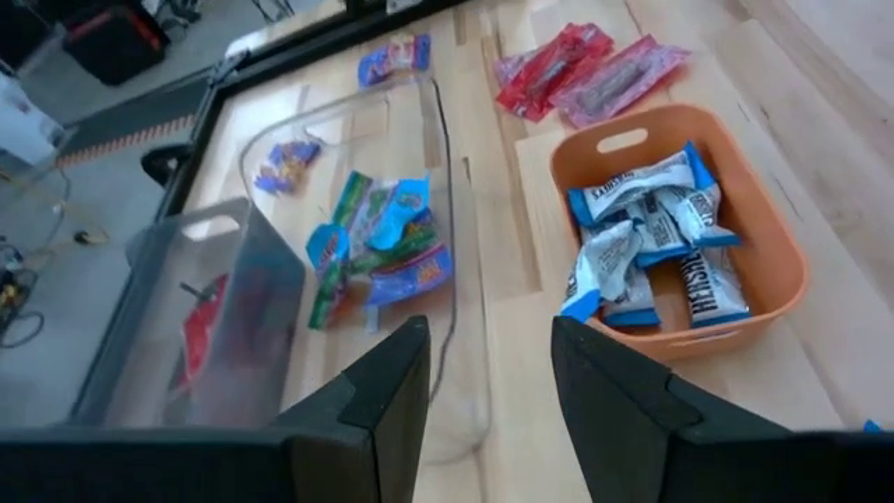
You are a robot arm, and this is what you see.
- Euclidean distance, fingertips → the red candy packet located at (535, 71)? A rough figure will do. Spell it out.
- three hundred eighty-one millimetres
